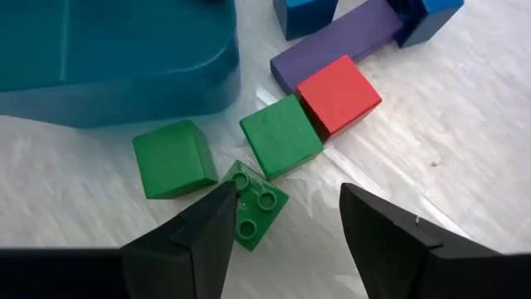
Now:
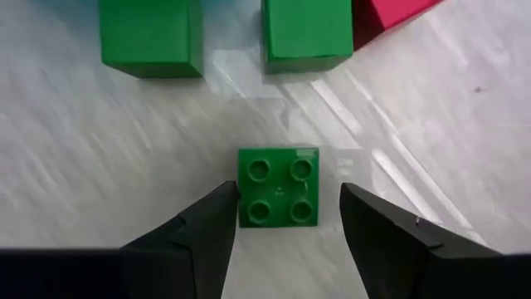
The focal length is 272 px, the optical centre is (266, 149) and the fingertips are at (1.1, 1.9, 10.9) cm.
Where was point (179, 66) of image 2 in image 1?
[198, 181]
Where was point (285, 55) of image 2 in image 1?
[276, 169]
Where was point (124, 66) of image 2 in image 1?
[162, 195]
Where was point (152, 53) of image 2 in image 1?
[179, 176]
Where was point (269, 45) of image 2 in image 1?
[262, 165]
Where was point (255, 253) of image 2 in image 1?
out of view
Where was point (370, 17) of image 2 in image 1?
[322, 126]
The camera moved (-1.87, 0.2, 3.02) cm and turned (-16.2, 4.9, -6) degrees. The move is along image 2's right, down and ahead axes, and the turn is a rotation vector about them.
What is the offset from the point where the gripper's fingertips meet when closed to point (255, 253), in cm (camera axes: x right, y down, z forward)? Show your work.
In image 1: out of view, so can't triangulate
Estimated depth ≈ 13.2 cm
Right of the camera = (x − centre x) × depth ÷ focal length = (255 − 266) × 13.2 ÷ 272 = -0.5 cm
Down from the camera = (y − centre y) × depth ÷ focal length = (253 − 149) × 13.2 ÷ 272 = 5.0 cm
Offset = (right, down, depth) − fingertips = (-0.5, 5.0, 13.2) − (1.1, 1.9, 10.9) = (-1.6, 3.1, 2.3) cm
Between the fingers? no
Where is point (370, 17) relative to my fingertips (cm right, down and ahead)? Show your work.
In image 1: (322, 126)
Lens distortion: small
Corrected for the turn = (322, 126) rotated by (16.2, -4.9, 6) degrees = (307, 51)
Disparity in x = 307 − 370 = -63 px
Pixels from centre = 307 − 266 = 41 px
Depth = (focal length × move right − pixels from centre × move ahead) ÷ disparity = (272 × (-1.87) − 41 × 3.02) ÷ (-63) = (-508.64 − 123.82) ÷ (-63) = -632.46 ÷ (-63) = 10.0 cm
Right of the camera = (x − centre x) × depth ÷ focal length = (370 − 266) × 10.0 ÷ 272 = 3.8 cm
Down from the camera = (y − centre y) × depth ÷ focal length = (17 − 149) × 10.0 ÷ 272 = -4.9 cm
Offset = (right, down, depth) − fingertips = (3.8, -4.9, 10.0) − (1.1, 1.9, 10.9) = (2.7, -6.8, -0.9) cm
Between the fingers? no
